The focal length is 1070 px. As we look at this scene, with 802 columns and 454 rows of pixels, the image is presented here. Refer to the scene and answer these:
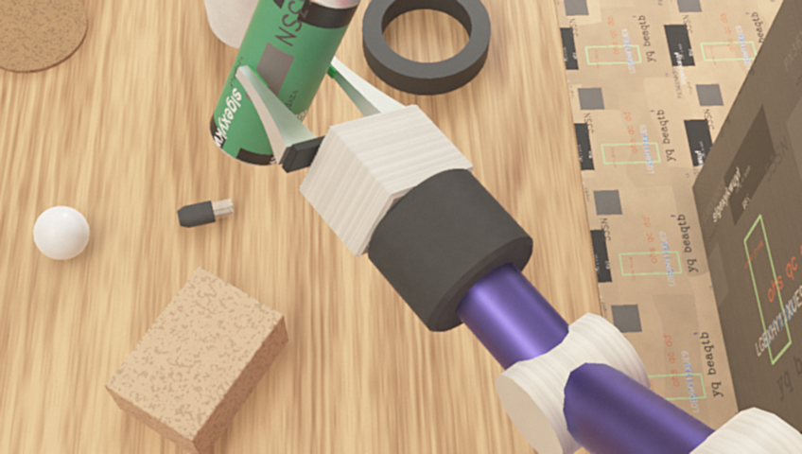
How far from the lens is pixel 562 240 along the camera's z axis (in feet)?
2.718

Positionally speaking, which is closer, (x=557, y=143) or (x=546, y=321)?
(x=546, y=321)

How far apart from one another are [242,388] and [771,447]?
1.341 ft

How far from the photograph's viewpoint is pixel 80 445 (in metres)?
0.746

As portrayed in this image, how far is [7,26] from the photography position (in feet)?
3.009

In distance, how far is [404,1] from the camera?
920mm

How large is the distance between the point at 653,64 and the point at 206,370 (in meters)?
1.221

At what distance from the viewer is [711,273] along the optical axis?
1.564 metres

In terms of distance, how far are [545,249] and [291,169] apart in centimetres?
29.4

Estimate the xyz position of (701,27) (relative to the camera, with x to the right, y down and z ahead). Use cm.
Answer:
(50.1, -33.2, 179.3)

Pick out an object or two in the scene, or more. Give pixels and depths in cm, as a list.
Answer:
- ball (61,233): 78.4 cm
- box (199,362): 72.6 cm

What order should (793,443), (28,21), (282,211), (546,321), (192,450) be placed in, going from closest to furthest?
(793,443), (546,321), (192,450), (282,211), (28,21)

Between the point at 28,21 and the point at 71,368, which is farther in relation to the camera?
the point at 28,21

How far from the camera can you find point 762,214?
4.446ft

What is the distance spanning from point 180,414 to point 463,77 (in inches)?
14.28

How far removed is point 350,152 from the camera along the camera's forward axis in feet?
1.879

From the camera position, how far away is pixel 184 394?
715 millimetres

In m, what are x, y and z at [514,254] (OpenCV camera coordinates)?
(0.060, 0.015, 0.568)
